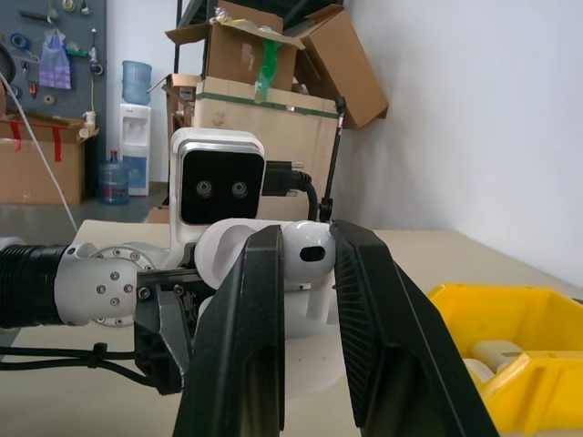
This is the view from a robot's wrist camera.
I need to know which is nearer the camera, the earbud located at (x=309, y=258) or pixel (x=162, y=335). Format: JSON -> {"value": "earbud located at (x=309, y=258)"}
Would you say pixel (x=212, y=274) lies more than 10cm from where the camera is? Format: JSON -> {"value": true}
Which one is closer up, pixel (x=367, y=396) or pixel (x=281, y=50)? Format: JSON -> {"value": "pixel (x=367, y=396)"}
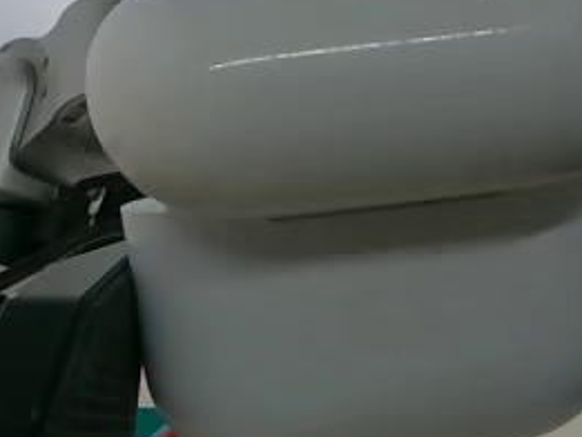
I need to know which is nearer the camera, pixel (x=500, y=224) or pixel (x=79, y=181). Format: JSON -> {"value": "pixel (x=500, y=224)"}
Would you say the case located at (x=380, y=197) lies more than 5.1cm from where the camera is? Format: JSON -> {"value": true}
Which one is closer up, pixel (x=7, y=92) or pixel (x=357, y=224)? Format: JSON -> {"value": "pixel (x=357, y=224)"}
